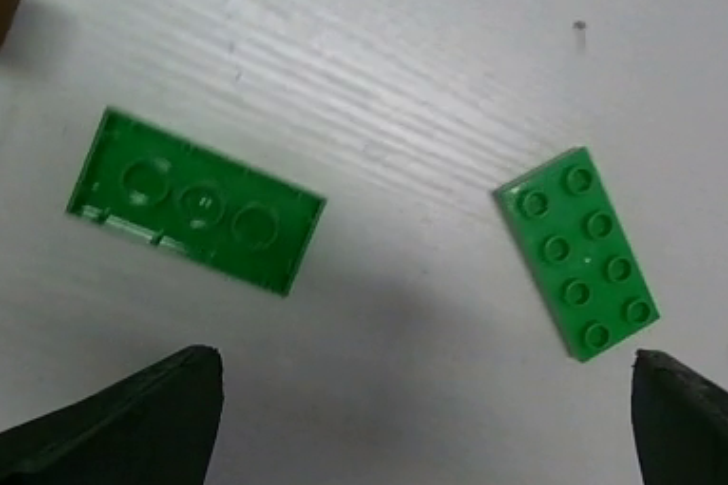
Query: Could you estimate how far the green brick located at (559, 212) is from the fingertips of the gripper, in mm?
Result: 103 millimeters
